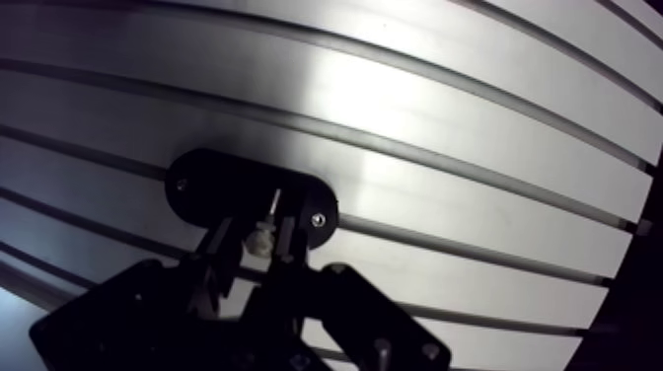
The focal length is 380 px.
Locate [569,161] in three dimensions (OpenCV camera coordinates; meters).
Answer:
(0.164, -0.023, 0.217)

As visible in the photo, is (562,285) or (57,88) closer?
(57,88)

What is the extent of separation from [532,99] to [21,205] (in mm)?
371

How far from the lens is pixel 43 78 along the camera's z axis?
197 mm

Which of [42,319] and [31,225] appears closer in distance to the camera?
[42,319]

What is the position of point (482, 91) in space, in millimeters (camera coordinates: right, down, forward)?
(95, -64, 211)

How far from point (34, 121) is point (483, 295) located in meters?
0.342

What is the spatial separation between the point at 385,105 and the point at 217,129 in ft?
0.319

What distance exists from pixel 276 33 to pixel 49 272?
24.9cm

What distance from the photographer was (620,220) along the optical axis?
0.236m

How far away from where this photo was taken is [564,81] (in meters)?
0.203

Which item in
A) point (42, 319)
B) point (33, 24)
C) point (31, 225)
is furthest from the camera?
point (31, 225)

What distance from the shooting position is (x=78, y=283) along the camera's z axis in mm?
240

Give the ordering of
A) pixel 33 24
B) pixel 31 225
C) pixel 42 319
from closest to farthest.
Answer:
pixel 42 319
pixel 33 24
pixel 31 225

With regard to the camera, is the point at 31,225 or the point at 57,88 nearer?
the point at 57,88

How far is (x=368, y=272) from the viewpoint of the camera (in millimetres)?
236

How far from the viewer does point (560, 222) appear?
0.753 ft

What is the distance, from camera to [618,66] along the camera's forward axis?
199 mm

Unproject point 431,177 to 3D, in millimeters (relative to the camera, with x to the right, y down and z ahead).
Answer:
(62, -11, 220)

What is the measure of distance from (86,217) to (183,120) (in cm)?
10.2

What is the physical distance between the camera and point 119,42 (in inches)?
7.63

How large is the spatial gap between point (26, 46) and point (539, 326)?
443mm

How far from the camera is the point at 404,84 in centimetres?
20.5
